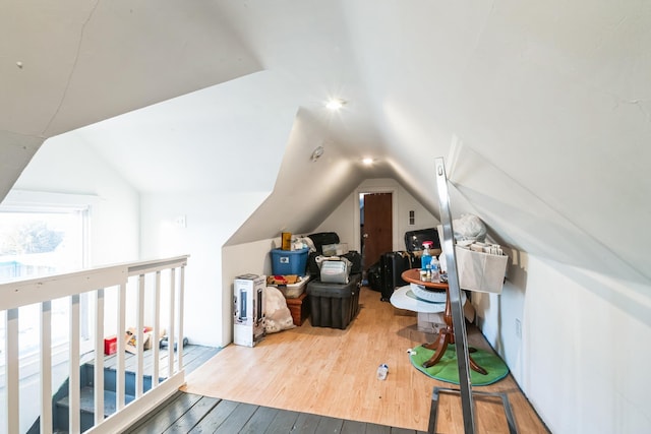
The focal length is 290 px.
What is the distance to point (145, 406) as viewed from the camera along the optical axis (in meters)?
1.92

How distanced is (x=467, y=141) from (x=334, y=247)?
3823 mm

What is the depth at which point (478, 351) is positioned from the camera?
8.91 ft

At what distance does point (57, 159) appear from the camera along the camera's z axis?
254 centimetres

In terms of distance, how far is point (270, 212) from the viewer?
3.18 meters

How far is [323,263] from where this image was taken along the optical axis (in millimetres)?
3619

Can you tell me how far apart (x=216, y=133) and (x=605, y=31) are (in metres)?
2.33

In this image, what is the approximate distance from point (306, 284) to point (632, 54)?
3614 mm

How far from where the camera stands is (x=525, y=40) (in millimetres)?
548

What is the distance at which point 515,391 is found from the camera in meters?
2.11

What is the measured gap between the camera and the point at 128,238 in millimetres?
3193

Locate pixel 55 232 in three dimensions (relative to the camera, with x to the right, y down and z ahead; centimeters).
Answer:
(-244, 14, 266)

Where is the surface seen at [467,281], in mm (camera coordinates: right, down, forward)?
(1058, 478, 2189)

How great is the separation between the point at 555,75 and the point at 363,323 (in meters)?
3.40

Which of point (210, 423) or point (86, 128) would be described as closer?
point (210, 423)

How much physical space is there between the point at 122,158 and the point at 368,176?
3785mm

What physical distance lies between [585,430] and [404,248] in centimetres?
419

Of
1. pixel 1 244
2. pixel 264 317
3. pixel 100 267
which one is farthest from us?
pixel 264 317

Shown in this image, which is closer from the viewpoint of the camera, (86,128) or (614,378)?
(614,378)

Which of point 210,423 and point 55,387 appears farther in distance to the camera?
point 55,387

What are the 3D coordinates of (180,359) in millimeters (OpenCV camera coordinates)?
(-1097, 1077, 2221)

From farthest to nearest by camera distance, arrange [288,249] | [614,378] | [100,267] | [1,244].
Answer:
[288,249] > [1,244] > [100,267] > [614,378]

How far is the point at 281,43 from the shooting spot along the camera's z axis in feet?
4.52
